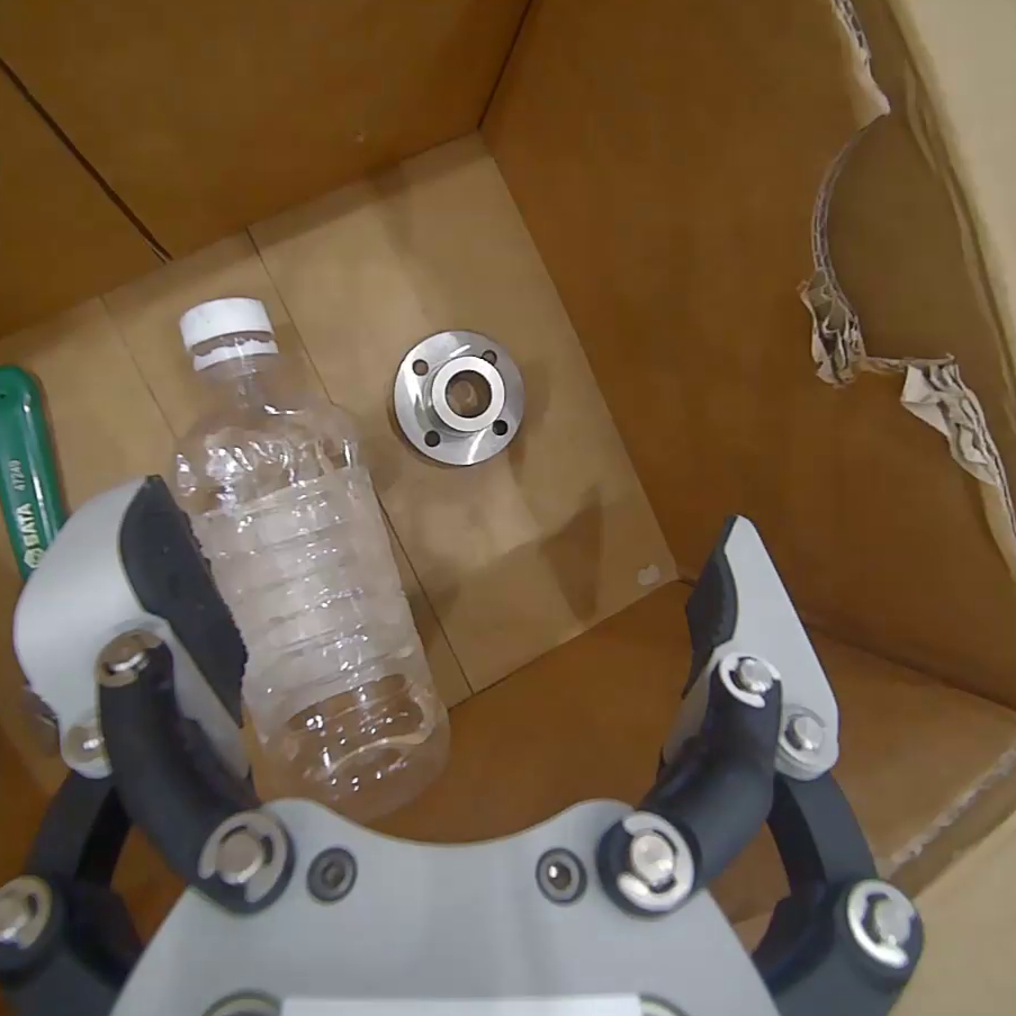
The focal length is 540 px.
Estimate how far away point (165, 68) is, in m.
0.12
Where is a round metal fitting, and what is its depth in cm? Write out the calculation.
Pixel: (458, 397)
Edges: (458, 331), (458, 465)
Apparent size = 465 - 331 = 134 px
True size ≈ 5.7 cm
Distance = focal length · true size / apparent size = 540 · 5.7 / 134 = 23.0 cm
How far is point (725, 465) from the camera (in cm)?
19.6
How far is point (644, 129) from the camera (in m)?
0.15
